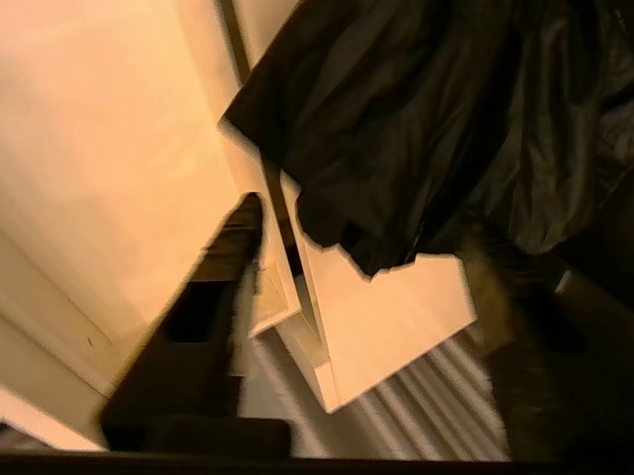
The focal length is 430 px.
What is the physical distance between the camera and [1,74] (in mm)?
330

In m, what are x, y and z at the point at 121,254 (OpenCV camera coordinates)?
(-0.218, 0.019, 0.474)

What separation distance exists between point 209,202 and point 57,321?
7.98 inches

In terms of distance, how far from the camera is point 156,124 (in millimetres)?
398

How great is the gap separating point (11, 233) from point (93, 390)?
203mm

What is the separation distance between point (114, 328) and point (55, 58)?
33.0 centimetres

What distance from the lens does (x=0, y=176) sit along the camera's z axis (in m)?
0.374

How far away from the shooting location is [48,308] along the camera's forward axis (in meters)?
0.440

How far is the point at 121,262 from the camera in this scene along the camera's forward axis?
1.580ft

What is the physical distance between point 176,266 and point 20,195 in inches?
6.90

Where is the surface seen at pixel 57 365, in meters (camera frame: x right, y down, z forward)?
(-0.270, 0.133, 0.441)

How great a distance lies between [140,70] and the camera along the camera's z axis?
14.39 inches

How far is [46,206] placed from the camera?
1.337ft

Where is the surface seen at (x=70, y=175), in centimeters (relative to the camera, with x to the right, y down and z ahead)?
(-23.1, -5.8, 39.9)

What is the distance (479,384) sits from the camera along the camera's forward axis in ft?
2.383

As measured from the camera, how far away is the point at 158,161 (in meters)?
0.421

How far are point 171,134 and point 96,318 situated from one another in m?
0.259
